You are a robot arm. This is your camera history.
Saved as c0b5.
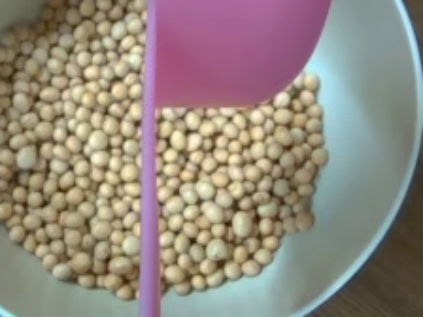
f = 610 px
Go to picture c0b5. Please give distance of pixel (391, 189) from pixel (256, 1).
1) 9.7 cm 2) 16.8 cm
1)
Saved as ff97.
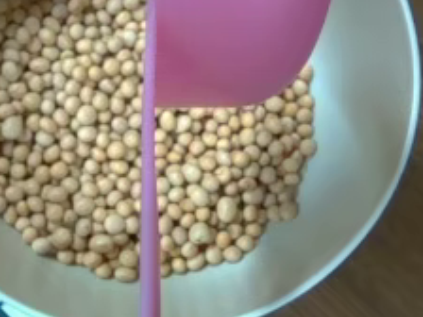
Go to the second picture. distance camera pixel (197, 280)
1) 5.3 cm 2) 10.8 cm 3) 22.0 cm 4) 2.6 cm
3)
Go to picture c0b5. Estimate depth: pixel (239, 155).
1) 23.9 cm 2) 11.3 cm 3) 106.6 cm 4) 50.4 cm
1)
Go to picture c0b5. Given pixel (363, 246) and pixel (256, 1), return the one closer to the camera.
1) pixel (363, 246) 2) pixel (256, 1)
2)
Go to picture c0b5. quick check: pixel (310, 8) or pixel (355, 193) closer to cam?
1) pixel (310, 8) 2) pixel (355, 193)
1)
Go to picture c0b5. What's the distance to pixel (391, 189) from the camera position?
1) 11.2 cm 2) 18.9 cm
2)
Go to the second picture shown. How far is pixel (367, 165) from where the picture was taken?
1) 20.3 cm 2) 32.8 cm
1)
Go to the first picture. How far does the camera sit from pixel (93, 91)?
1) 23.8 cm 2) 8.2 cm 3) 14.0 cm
1)
